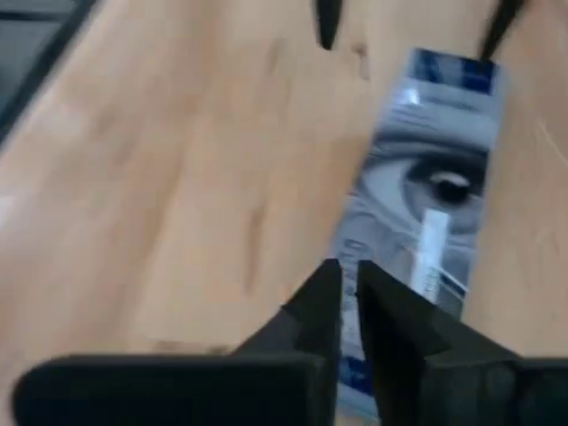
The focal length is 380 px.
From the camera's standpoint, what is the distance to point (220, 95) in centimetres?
21.7

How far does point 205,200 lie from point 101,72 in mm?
122

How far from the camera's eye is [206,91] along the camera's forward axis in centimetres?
21.9

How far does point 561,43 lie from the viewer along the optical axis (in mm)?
217

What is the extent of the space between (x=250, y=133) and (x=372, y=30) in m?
0.112

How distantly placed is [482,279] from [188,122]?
16.0 cm

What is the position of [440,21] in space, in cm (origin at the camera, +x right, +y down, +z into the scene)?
(10.0, -12.2, 23.8)

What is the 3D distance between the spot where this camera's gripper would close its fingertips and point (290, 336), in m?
0.048

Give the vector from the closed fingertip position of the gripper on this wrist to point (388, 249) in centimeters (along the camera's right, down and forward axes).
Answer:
(1.9, -0.6, 3.1)

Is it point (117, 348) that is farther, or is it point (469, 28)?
point (469, 28)

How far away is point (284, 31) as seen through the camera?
0.245m

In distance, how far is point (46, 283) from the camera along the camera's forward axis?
0.536ft

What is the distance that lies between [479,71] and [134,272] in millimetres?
199

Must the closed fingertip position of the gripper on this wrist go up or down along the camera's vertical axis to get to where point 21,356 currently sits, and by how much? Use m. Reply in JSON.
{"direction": "down", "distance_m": 0.034}

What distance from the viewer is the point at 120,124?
21.1cm

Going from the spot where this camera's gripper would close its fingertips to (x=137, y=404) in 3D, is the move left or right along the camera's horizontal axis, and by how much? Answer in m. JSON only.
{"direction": "left", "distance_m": 0.033}

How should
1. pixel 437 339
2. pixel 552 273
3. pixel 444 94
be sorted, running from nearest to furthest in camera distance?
pixel 437 339 < pixel 552 273 < pixel 444 94

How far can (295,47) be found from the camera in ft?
0.772

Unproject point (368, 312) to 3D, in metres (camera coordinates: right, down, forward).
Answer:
(0.019, 0.023, 0.085)

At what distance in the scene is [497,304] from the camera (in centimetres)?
13.9

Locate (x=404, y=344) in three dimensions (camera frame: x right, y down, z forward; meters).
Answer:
(0.021, 0.023, 0.065)

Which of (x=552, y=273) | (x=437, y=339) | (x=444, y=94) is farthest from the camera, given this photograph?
(x=444, y=94)

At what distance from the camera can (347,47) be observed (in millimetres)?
231

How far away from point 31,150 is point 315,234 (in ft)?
0.507

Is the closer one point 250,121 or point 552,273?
point 552,273

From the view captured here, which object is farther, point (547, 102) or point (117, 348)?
point (547, 102)

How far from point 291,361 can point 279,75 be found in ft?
0.685
